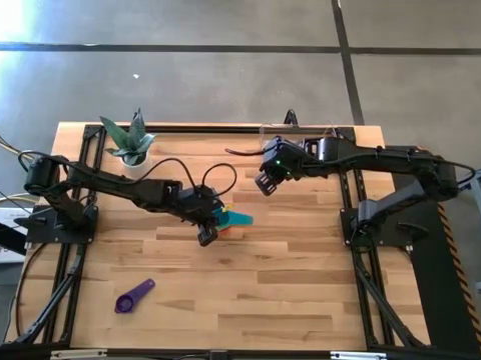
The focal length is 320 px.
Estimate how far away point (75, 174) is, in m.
0.673
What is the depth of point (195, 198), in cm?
76.0
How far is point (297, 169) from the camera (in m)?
0.752
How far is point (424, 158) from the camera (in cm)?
64.2
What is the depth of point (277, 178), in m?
0.840
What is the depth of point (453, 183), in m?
0.664
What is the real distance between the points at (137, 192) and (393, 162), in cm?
55.4
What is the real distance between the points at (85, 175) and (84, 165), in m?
0.023
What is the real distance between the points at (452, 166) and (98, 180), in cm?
76.4
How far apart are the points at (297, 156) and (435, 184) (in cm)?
28.2
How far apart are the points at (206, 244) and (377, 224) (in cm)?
48.5
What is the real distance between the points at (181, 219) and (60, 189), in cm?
31.3
